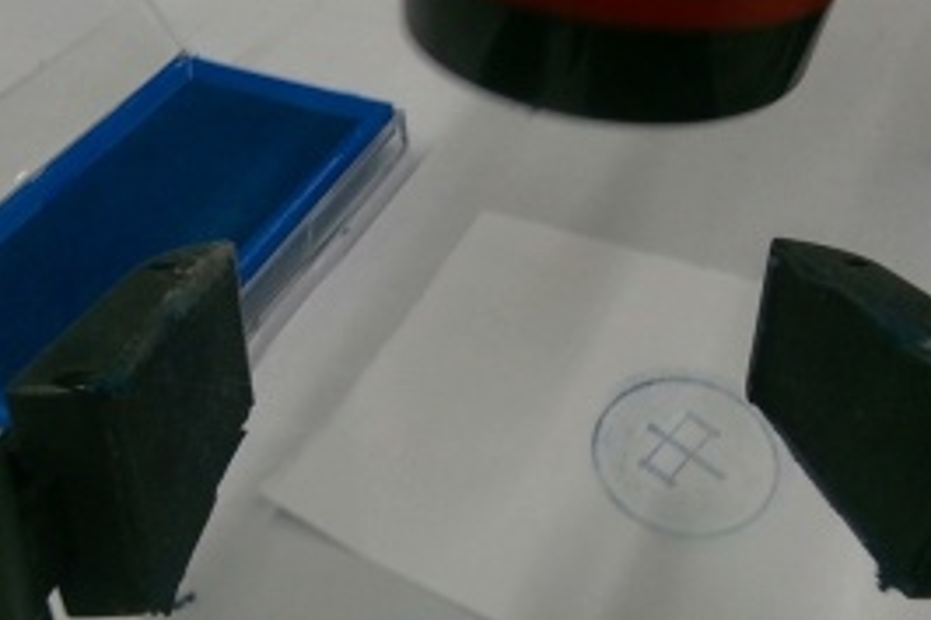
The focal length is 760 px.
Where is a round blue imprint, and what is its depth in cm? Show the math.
Location: (680, 453)
Opposite edges: (604, 415), (769, 498)
Apparent size = sqrt((769 - 604)^2 + (498 - 415)^2) = 185 px
Physical size ≈ 3.9 cm
Depth = focal length * physical size / apparent size = 760 * 3.9 / 185 = 16.0 cm
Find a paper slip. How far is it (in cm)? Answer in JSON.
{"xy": [561, 446], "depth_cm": 17.0}
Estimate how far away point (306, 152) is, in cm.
21.9
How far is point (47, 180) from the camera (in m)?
0.22
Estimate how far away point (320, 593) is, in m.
0.15
